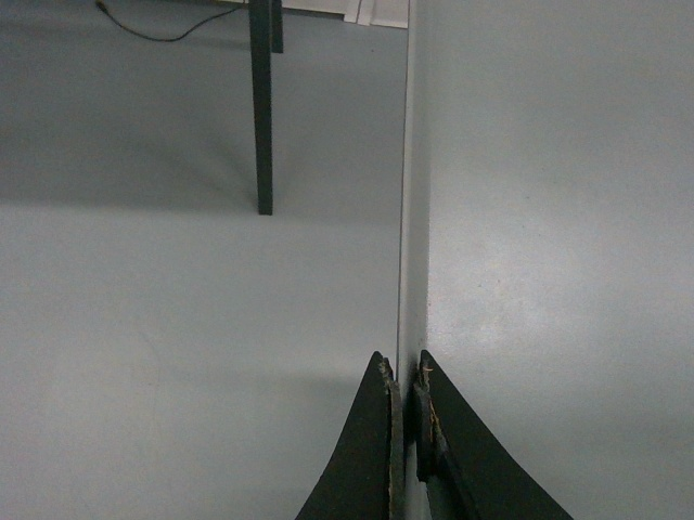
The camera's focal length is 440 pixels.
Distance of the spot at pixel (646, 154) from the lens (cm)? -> Roughly 13.1 centimeters.
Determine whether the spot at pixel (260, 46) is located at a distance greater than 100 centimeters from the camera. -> Nope
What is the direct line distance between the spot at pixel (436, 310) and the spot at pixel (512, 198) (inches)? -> 1.6 inches
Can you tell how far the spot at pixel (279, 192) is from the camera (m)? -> Estimated at 1.101 meters.
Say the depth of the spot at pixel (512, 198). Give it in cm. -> Looks like 12.3 centimeters.
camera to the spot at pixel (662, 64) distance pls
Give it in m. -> That's 0.148 meters.
